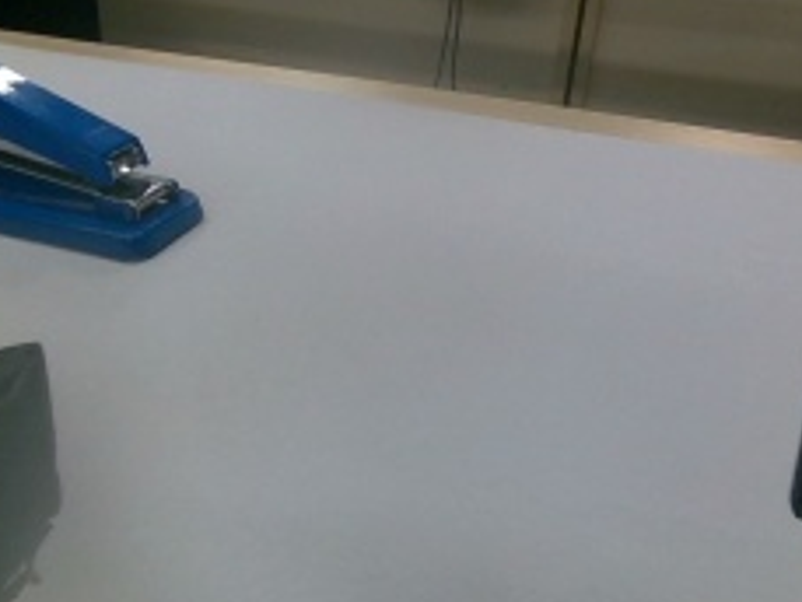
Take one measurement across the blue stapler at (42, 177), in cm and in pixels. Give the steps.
True size ≈ 5.6 cm
Edge pixels: (30, 235), (60, 99)
Size in pixels = √((60 - 30)² + (235 - 99)²) = 139 px
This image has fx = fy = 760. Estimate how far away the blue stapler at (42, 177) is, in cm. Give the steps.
Distance from the camera = focal length · true size / size in pixels = 760 · 5.6 / 139 = 30.6 cm
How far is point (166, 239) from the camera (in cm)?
30.1
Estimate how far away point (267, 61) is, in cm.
161.4
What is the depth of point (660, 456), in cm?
20.7
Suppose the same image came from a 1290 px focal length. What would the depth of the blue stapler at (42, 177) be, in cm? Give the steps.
Distance from the camera = focal length · true size / size in pixels = 1290 · 5.6 / 139 = 52.0 cm
